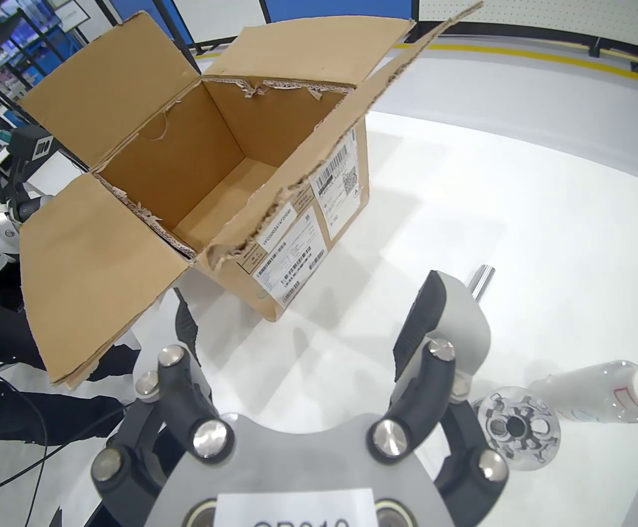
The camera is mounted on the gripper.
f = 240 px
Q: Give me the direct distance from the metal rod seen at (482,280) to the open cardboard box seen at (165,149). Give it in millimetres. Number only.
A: 496
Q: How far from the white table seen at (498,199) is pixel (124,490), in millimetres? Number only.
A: 417
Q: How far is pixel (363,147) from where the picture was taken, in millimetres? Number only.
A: 278
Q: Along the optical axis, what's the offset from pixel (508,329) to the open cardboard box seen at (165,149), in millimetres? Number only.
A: 135
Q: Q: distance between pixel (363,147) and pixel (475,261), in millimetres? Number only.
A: 190
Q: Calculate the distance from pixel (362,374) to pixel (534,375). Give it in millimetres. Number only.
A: 166
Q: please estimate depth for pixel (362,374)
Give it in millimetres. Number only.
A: 266
